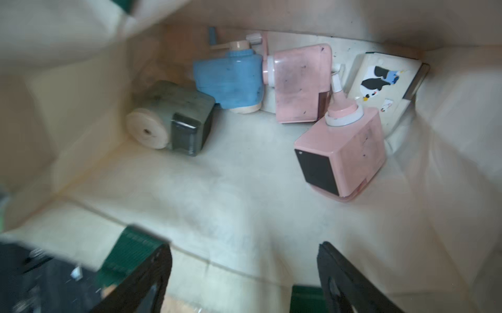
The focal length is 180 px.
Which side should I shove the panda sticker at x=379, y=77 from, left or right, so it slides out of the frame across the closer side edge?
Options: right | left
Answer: left
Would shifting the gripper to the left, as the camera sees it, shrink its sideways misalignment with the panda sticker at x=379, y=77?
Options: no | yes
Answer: no
